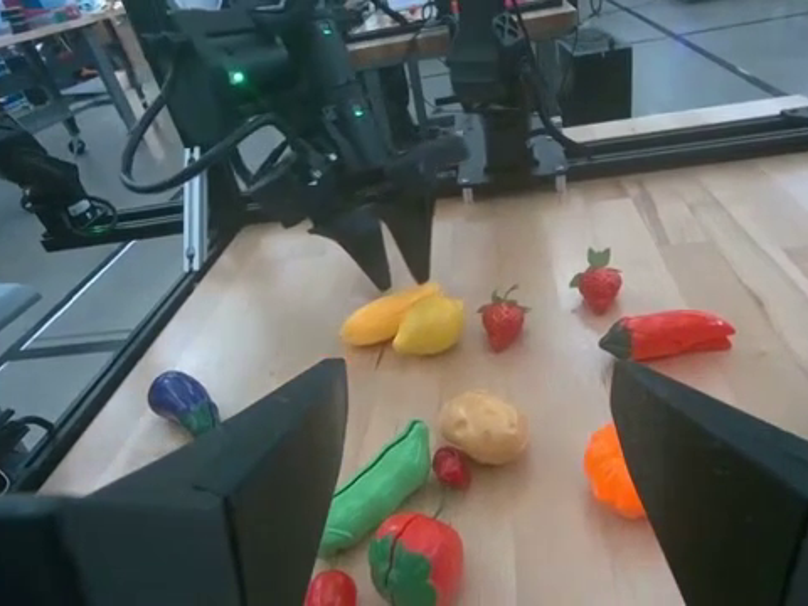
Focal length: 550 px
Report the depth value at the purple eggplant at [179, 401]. About 0.387 m.
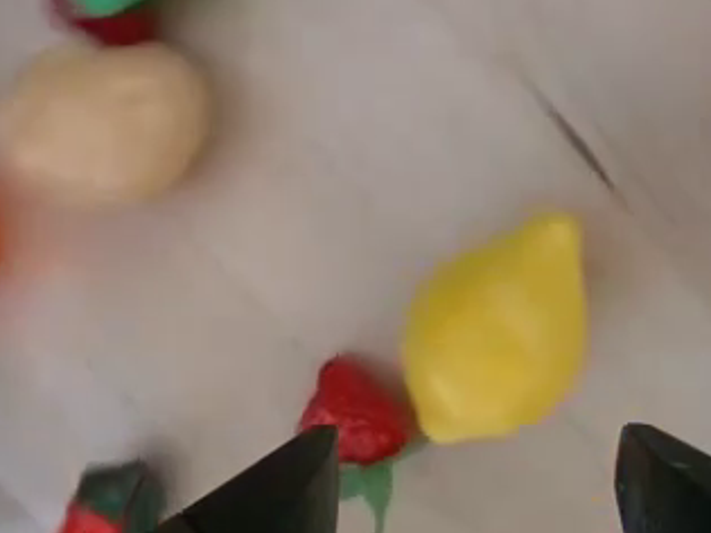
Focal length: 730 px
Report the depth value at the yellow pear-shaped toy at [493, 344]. About 0.163 m.
